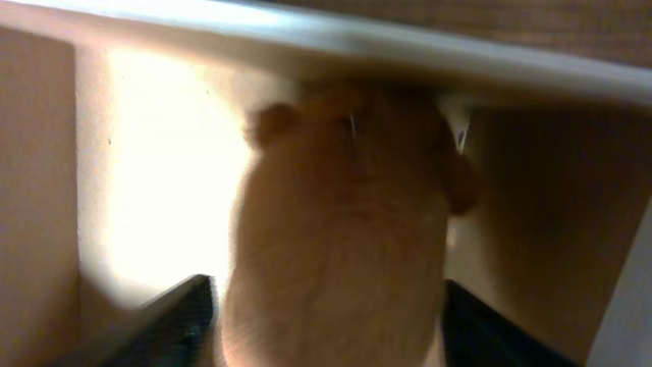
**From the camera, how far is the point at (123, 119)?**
15 centimeters

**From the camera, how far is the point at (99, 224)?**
17 centimeters

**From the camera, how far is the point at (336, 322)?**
9 centimeters

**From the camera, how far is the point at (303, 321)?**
9 centimeters

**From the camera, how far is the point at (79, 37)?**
15 centimeters

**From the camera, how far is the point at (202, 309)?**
9 centimeters

